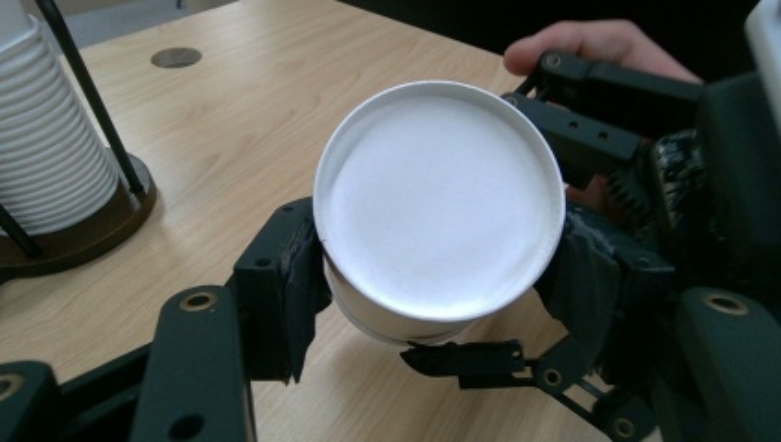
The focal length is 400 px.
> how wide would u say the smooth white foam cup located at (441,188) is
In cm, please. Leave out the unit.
5.5
